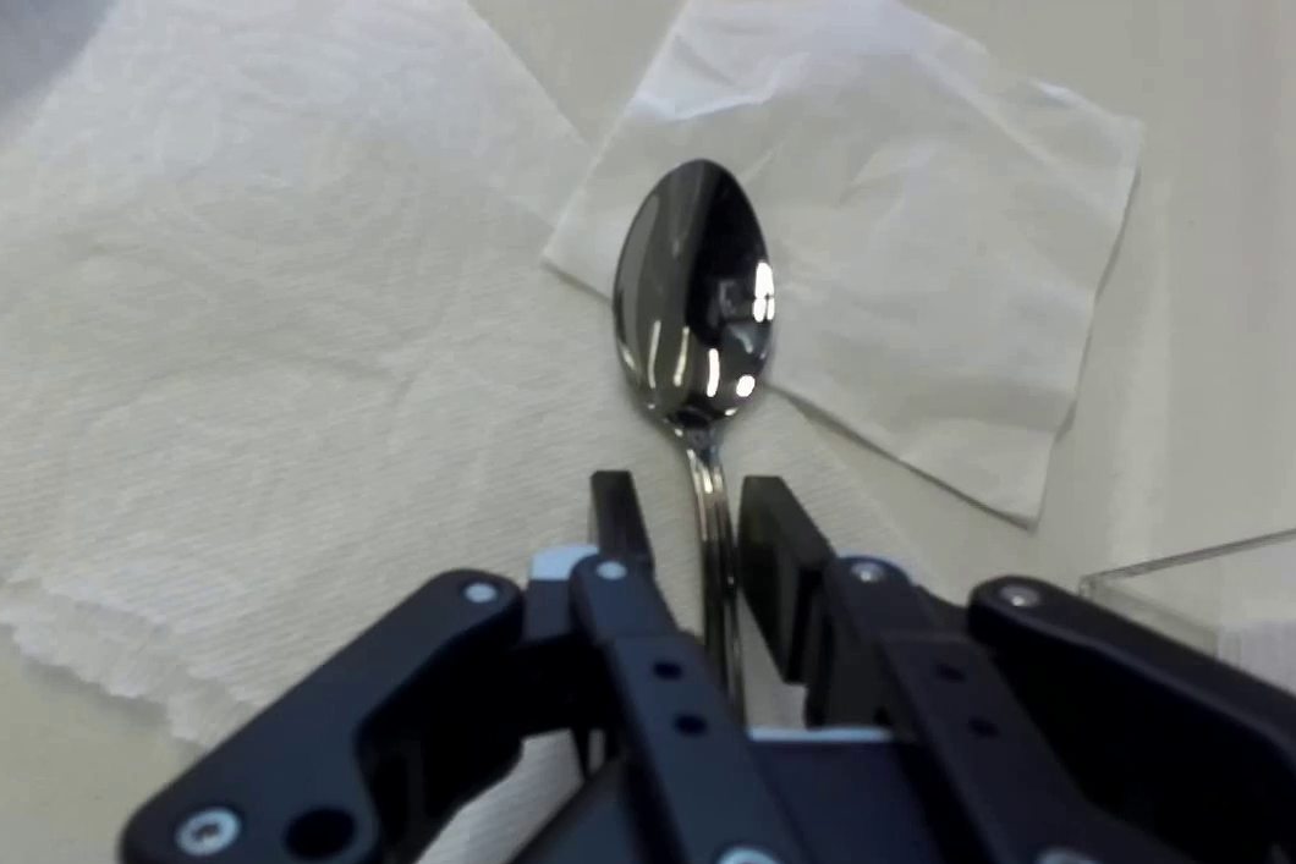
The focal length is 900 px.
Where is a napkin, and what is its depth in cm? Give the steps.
Position in the image: (934, 172)
Edge pixels: (636, 92), (1088, 328)
Size in pixels = sqrt((1088 - 636)**2 + (328 - 92)**2) = 510 px
Actual size ~ 12.4 cm
Distance from the camera = focal length * actual size / size in pixels = 900 * 12.4 / 510 = 21.9 cm
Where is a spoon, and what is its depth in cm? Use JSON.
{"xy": [695, 276], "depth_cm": 18.6}
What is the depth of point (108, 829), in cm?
14.7
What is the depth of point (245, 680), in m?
0.158
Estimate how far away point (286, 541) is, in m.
0.166
